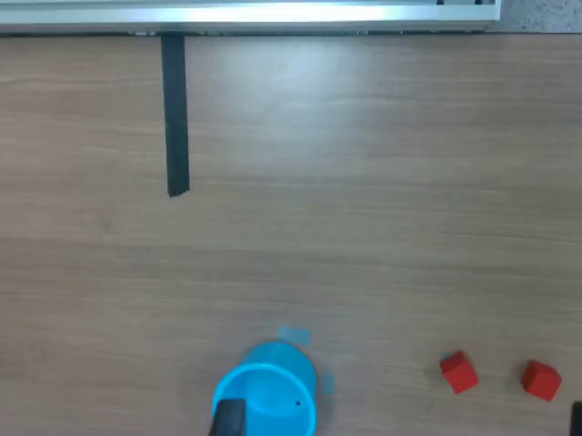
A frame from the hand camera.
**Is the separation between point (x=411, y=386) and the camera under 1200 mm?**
Yes.

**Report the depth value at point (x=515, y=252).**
Around 531 mm.

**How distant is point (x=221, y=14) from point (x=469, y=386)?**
Around 406 mm.

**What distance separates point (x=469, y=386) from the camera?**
Around 536 mm.

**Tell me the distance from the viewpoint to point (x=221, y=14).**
Around 457 mm.

